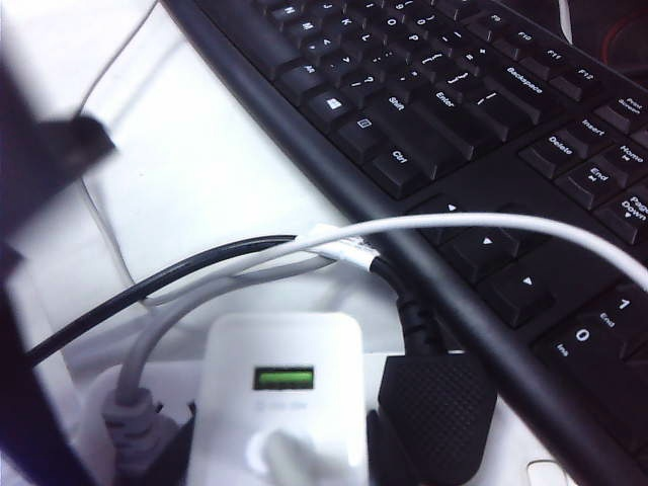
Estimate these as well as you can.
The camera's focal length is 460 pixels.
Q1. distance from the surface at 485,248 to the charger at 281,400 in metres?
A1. 0.104

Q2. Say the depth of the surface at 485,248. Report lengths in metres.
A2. 0.166

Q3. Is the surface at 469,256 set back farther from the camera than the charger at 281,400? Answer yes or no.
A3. yes

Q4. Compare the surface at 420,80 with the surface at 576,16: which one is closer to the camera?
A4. surface at 420,80

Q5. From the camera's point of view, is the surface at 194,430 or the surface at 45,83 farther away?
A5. surface at 45,83

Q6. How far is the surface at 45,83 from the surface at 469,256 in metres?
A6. 0.281

